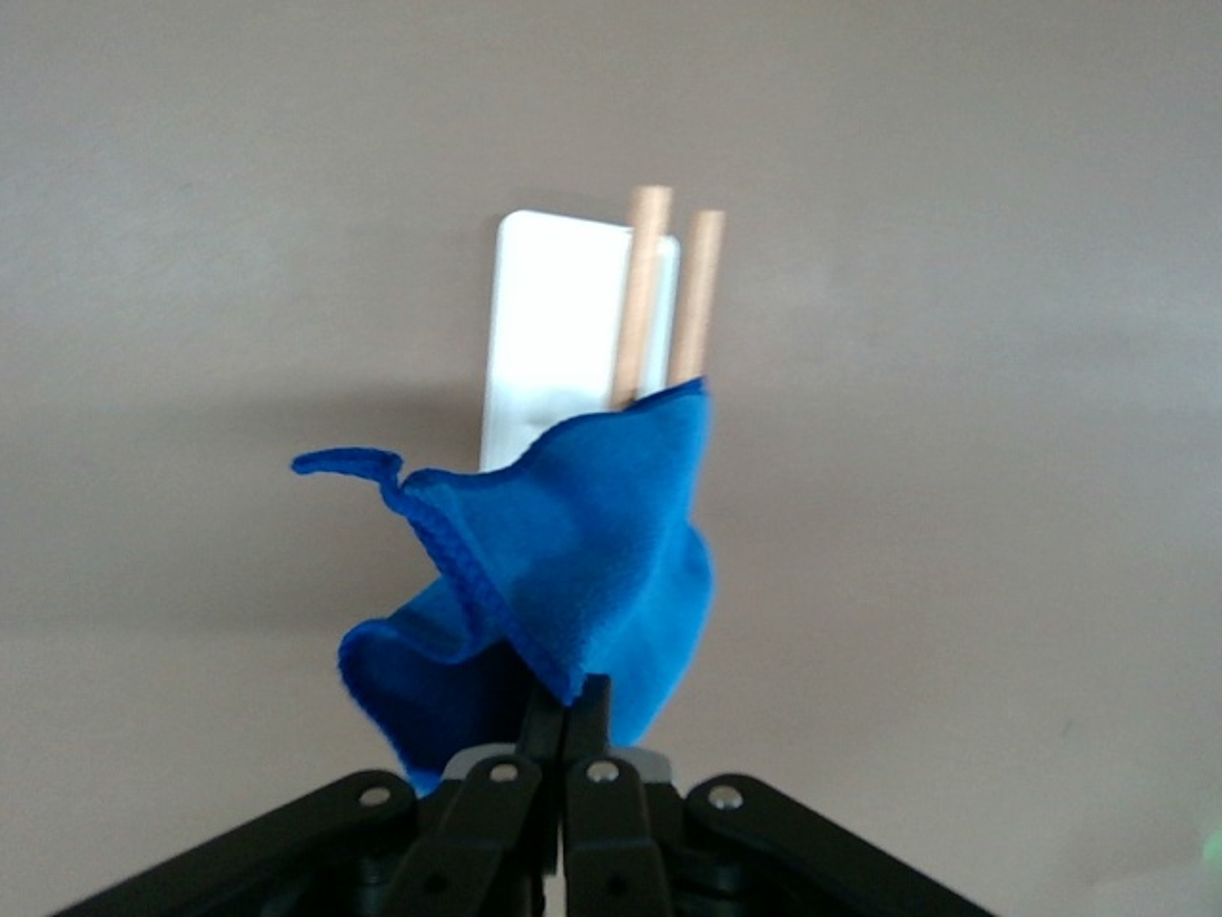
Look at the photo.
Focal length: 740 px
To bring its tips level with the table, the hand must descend 290 millimetres.
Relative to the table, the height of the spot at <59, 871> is 0 millimetres.
